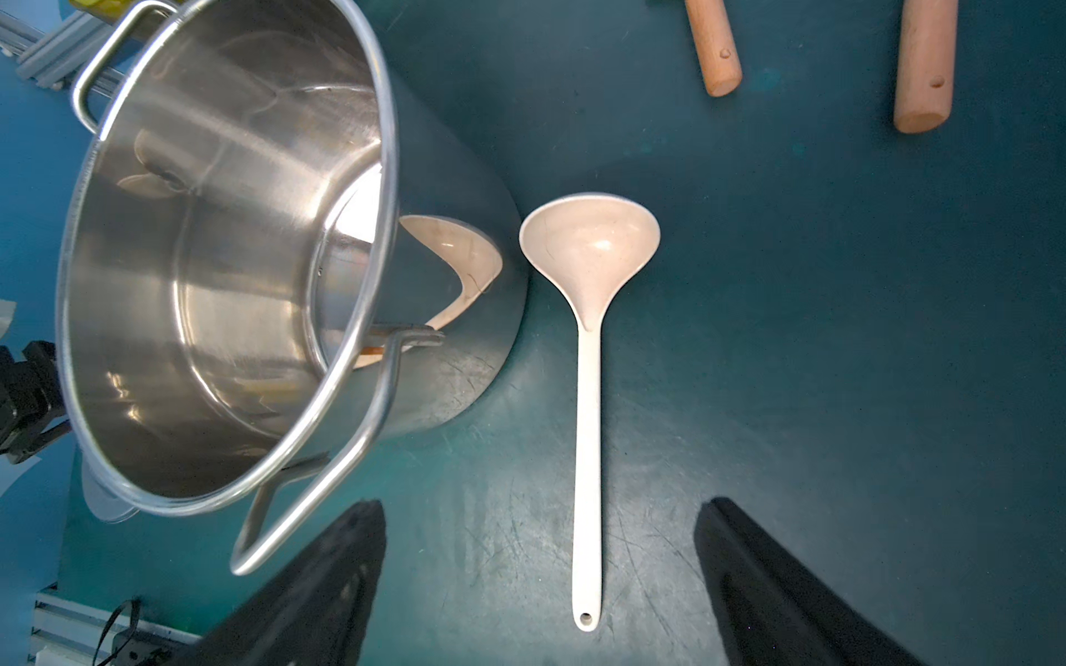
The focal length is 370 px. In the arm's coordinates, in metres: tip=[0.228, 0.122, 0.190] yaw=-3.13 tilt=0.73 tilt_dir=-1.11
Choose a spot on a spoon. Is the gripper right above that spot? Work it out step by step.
Spoon: at (590, 237)
Spot straight below the gripper: (629, 441)
Error right in the image ≈ -0.016 m
Error up in the image ≈ 0.129 m
Image right, in the arm's axes = (cos(yaw), sin(yaw)) = (cos(-3.13), sin(-3.13)) = (-1.000, -0.012)
Image up, in the arm's axes = (-sin(yaw), cos(yaw)) = (0.012, -1.000)
Move = error right × image right + error up × image up = -0.016 × (-1.000, -0.012) + 0.129 × (0.012, -1.000) = (0.018, -0.129) m
Target = tip + move = (0.228, 0.122) + (0.018, -0.129) = (0.246, -0.007) m
Distance to move = √(0.018² + (-0.129)²) = 0.130 m
Lined up (within 0.02 m)? 0.130 ≥ 0.02, so no
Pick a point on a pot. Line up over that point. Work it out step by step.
Pot: at (268, 253)
Spot straight below the gripper: (629, 441)
Error right in the image ≈ -0.316 m
Error up in the image ≈ 0.150 m
Image right, in the arm's axes = (cos(yaw), sin(yaw)) = (cos(-3.13), sin(-3.13)) = (-1.000, -0.012)
Image up, in the arm's axes = (-sin(yaw), cos(yaw)) = (0.012, -1.000)
Move = error right × image right + error up × image up = -0.316 × (-1.000, -0.012) + 0.150 × (0.012, -1.000) = (0.318, -0.146) m
Target = tip + move = (0.228, 0.122) + (0.318, -0.146) = (0.546, -0.024) m
Distance to move = √(0.318² + (-0.146)²) = 0.350 m
Lined up to begin with (within 0.02 m)? 0.350 ≥ 0.02, so no
